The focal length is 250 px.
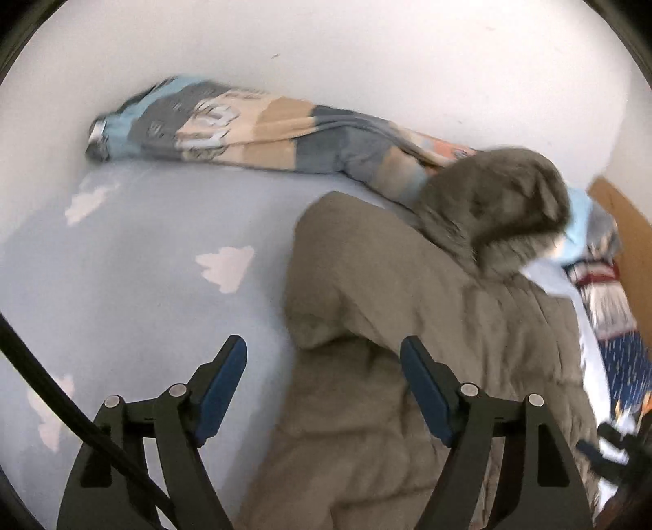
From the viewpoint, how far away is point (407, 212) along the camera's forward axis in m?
0.493

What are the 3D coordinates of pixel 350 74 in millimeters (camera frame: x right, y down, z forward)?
(92, -691, 673)

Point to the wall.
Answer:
(326,53)

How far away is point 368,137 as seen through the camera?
0.461 meters

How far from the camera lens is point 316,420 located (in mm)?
165

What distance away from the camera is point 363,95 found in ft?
2.374

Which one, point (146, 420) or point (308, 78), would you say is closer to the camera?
point (146, 420)

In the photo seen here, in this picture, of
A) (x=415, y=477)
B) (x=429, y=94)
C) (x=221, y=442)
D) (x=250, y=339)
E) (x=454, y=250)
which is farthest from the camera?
(x=429, y=94)

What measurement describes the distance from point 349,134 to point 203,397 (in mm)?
515

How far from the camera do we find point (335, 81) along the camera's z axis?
700 millimetres

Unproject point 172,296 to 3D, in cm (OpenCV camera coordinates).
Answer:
(-17.3, 2.7, 24.9)

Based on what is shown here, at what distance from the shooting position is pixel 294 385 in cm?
18.6

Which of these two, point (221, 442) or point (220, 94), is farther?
point (220, 94)

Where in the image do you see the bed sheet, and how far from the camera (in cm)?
(163, 253), 28.7 cm

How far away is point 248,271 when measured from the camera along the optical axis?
301 mm

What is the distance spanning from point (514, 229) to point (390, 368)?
1.245ft

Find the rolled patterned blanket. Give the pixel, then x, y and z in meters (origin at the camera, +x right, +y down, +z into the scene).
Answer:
(228,122), at (-0.213, -0.334, 0.460)

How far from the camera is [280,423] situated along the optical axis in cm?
16.0

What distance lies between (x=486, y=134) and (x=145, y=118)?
43.79 inches

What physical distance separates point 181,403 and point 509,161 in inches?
16.91
